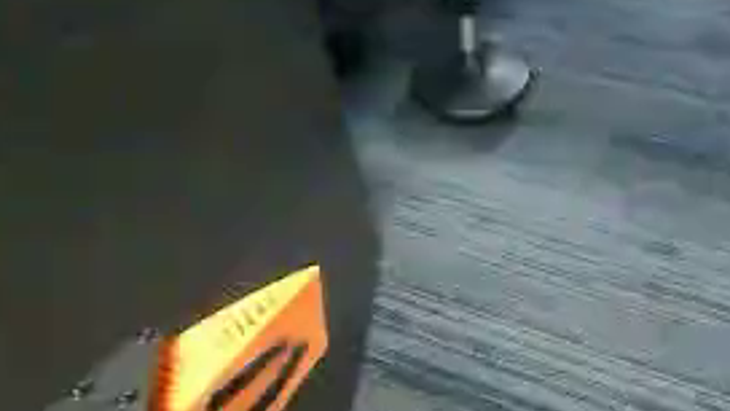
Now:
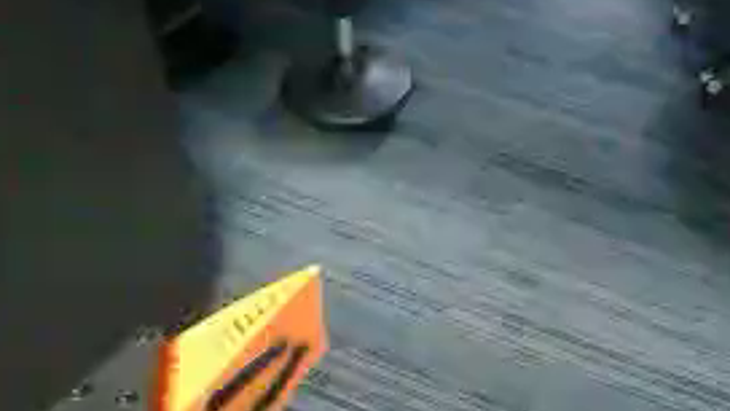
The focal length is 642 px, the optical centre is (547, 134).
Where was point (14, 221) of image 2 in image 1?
[253, 204]
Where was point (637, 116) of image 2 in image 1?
out of view
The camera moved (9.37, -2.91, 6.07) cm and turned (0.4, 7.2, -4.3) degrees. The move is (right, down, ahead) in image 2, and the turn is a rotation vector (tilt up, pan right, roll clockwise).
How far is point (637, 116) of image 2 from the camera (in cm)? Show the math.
In image 1: out of view, so can't triangulate
Estimated depth ~ 170.7 cm
